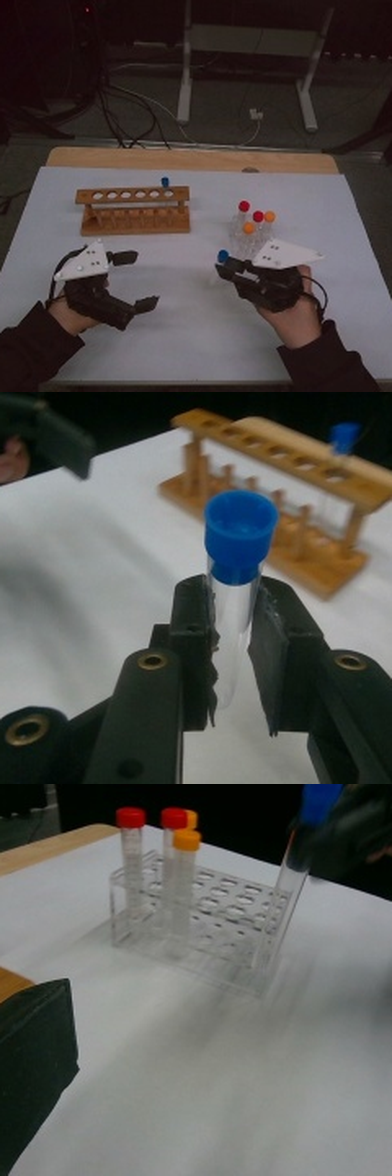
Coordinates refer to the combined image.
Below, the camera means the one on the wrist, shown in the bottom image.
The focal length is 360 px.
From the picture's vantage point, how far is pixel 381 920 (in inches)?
17.95

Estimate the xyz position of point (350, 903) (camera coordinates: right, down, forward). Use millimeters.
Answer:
(216, -106, 483)

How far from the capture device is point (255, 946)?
28.8cm

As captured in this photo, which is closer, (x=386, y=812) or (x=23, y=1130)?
(x=23, y=1130)

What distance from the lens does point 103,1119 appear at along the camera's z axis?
21.8 centimetres

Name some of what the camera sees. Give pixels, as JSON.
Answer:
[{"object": "tube", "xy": [286, 899]}, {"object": "clear rack", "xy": [211, 935]}]

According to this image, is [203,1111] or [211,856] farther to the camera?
[211,856]

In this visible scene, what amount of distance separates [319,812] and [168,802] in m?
1.221

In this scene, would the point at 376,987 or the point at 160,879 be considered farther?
the point at 376,987

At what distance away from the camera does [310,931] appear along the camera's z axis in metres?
0.416

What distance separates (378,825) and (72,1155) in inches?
9.28

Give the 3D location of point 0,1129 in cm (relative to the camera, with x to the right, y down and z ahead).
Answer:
(-3.4, 2.6, 6.3)

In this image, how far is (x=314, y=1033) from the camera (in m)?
0.289

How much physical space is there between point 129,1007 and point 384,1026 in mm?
220

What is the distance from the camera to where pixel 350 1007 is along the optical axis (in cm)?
31.8

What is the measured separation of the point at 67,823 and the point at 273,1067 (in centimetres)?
148.9

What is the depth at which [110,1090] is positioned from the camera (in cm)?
23.4

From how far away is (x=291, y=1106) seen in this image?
23.6 cm
